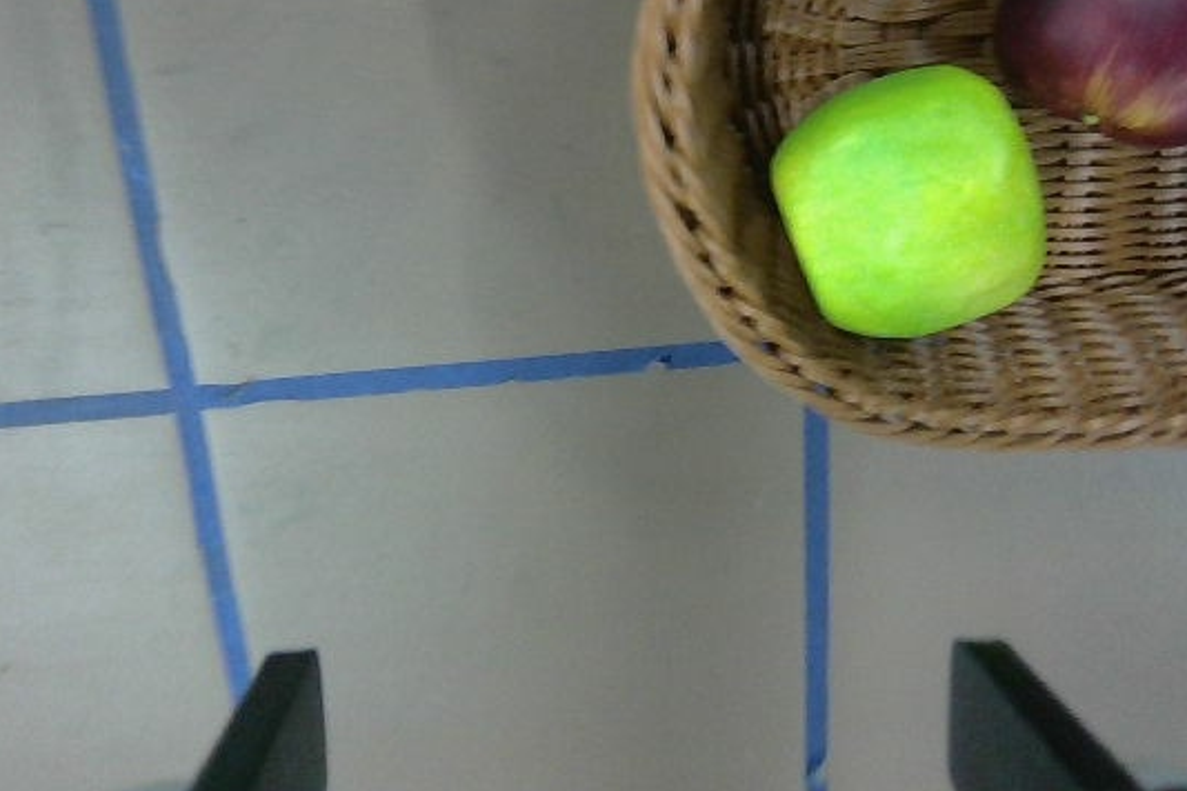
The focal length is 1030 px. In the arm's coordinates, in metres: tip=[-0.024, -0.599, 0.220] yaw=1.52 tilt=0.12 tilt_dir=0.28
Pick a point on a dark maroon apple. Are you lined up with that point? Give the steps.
Dark maroon apple: pixel (1130, 12)
Spot straight below the gripper: (563, 317)
Error right in the picture ≈ 0.160 m
Error up in the picture ≈ 0.102 m
Picture right, in the arm's axes = (cos(yaw), sin(yaw)) = (cos(1.52), sin(1.52)) = (0.051, 0.999)
Picture up, in the arm's axes = (-sin(yaw), cos(yaw)) = (-0.999, 0.051)
Move = error right × picture right + error up × picture up = 0.160 × (0.051, 0.999) + 0.102 × (-0.999, 0.051) = (-0.094, 0.165) m
New position = tip + move = (-0.024, -0.599) + (-0.094, 0.165) = (-0.118, -0.434) m
Distance to move = √((-0.094)² + 0.165²) = 0.190 m
Lined up (within 0.02 m)? 0.190 ≥ 0.02, so no
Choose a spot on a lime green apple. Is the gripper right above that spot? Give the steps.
Lime green apple: pixel (908, 189)
Spot straight below the gripper: (563, 317)
Error right in the picture ≈ 0.095 m
Error up in the picture ≈ 0.055 m
Picture right, in the arm's axes = (cos(yaw), sin(yaw)) = (cos(1.52), sin(1.52)) = (0.051, 0.999)
Picture up, in the arm's axes = (-sin(yaw), cos(yaw)) = (-0.999, 0.051)
Move = error right × picture right + error up × picture up = 0.095 × (0.051, 0.999) + 0.055 × (-0.999, 0.051) = (-0.050, 0.098) m
New position = tip + move = (-0.024, -0.599) + (-0.050, 0.098) = (-0.074, -0.501) m
Distance to move = √((-0.050)² + 0.098²) = 0.110 m
Lined up (within 0.02 m)? 0.110 ≥ 0.02, so no
